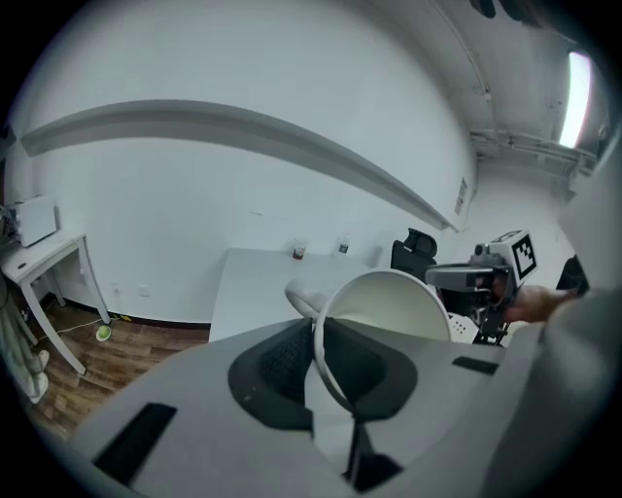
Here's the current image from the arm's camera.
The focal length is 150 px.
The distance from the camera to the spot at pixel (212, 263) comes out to 0.822 metres.
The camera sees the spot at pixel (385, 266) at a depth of 1.586 metres.
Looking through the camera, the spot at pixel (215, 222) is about 0.746 metres away.
